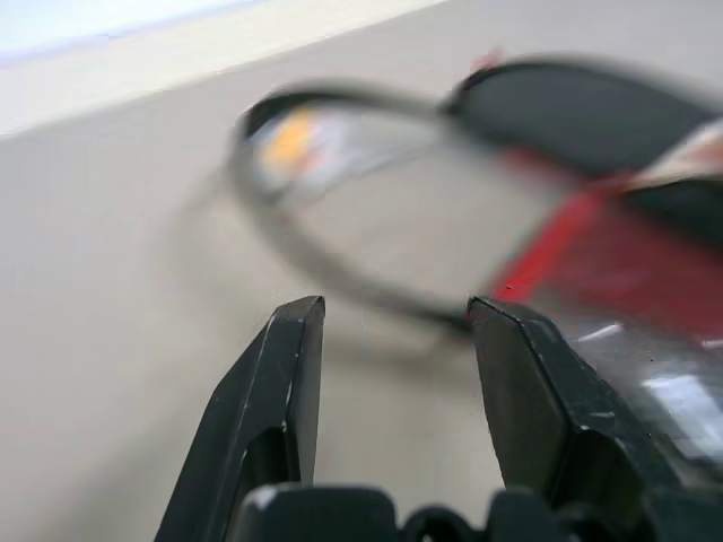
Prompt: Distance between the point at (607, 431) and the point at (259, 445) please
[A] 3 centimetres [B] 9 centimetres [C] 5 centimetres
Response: C

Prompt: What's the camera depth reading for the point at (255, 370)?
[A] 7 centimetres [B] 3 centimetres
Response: A

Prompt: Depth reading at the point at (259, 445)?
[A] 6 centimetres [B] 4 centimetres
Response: A

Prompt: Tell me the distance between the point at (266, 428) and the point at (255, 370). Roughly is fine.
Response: 1 centimetre.

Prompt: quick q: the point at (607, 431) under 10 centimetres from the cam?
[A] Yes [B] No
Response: A

